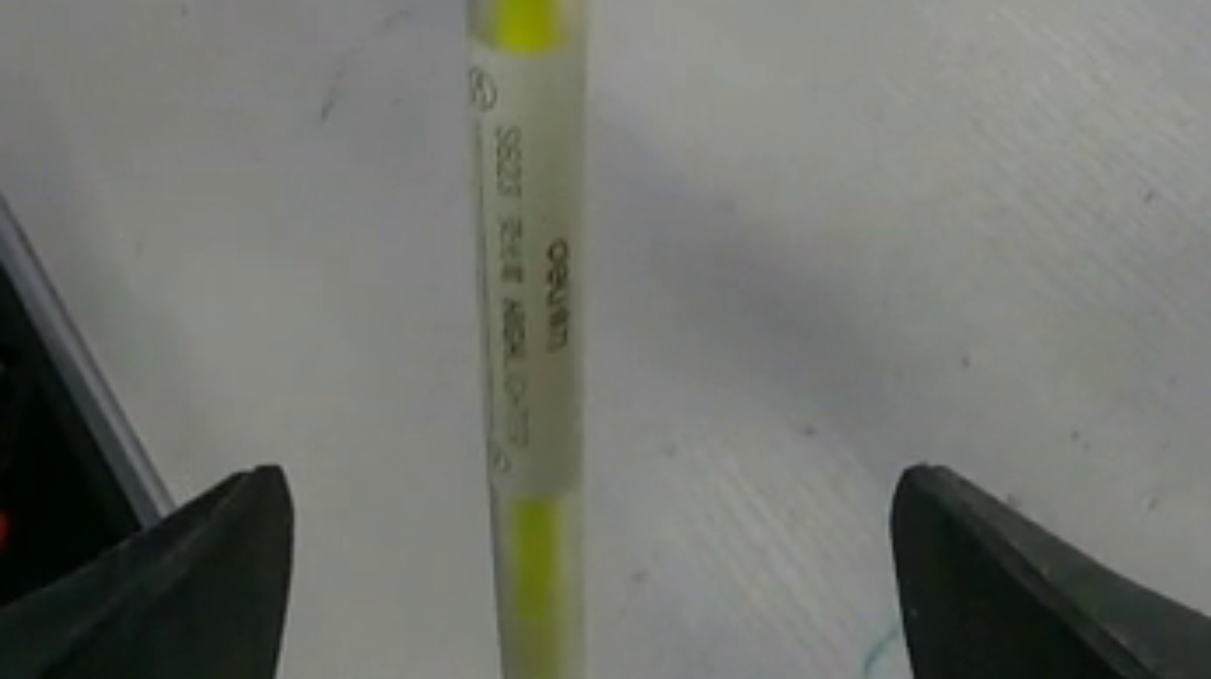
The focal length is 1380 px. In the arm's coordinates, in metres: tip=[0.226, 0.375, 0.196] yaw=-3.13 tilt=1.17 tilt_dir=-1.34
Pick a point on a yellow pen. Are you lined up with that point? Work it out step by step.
Yellow pen: pixel (523, 117)
Spot straight below the gripper: (588, 443)
Error right in the picture: about 0.016 m (as if seen from straight overhead; perspective puts the point's pixel left of the landing spot)
Error up in the picture: about 0.021 m
Picture right, in the arm's axes = (cos(yaw), sin(yaw)) = (cos(-3.13), sin(-3.13)) = (-1.000, -0.012)
Picture up, in the arm's axes = (-sin(yaw), cos(yaw)) = (0.012, -1.000)
Move = error right * picture right + error up * picture up = 0.016 * (-1.000, -0.012) + 0.021 * (0.012, -1.000) = (-0.016, -0.021) m
Target = tip + move = (0.226, 0.375) + (-0.016, -0.021) = (0.210, 0.354) m
Length of the move = sqrt((-0.016)^2 + (-0.021)^2) = 0.026 m
Lined up (within 0.02 m)? 0.026 >= 0.02, so no
